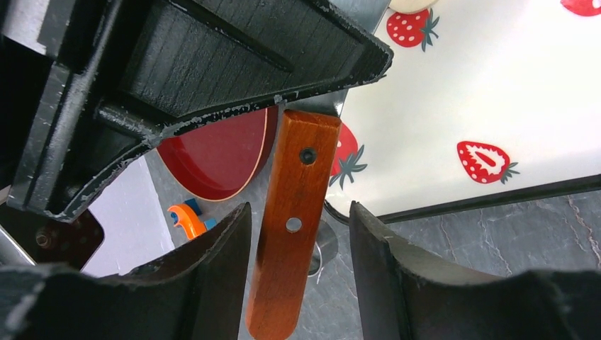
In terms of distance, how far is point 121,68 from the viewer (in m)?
0.091

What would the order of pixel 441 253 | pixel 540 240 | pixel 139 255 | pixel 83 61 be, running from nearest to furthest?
1. pixel 83 61
2. pixel 540 240
3. pixel 441 253
4. pixel 139 255

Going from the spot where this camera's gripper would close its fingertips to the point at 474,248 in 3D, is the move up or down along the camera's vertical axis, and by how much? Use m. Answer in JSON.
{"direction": "down", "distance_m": 0.046}

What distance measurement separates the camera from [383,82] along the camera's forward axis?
269 millimetres

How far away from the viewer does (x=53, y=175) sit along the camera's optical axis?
8.8 cm

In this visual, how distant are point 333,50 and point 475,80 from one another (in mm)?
172

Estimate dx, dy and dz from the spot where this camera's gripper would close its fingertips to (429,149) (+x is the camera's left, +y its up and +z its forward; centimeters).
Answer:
(-10.6, 3.7, 10.8)

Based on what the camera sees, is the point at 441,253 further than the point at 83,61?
Yes

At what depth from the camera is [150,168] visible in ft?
1.995

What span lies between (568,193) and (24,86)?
281 mm

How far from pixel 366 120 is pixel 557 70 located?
142mm

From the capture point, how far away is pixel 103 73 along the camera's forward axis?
0.083 metres

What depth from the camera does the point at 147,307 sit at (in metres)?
0.051

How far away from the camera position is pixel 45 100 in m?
0.080

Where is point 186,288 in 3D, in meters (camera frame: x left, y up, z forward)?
(0.024, -0.024, 0.062)

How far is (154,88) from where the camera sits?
0.316 feet

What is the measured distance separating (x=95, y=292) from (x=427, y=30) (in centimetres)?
26.4

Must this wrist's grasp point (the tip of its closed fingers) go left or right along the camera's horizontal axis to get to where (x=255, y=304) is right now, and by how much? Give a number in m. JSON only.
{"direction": "left", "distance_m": 0.020}

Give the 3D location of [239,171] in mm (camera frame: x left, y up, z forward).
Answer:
(92, 0, 426)

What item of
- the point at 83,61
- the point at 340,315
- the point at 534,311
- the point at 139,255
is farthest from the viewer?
the point at 139,255

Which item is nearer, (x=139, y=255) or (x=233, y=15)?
(x=233, y=15)

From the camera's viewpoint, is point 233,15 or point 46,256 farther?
point 46,256

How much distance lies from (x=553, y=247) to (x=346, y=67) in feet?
0.732

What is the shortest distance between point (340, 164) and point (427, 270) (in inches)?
9.74

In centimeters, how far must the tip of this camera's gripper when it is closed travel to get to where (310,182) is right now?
3.3

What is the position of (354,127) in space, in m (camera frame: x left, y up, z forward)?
(-0.047, 0.043, 0.298)

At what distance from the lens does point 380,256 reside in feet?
0.286
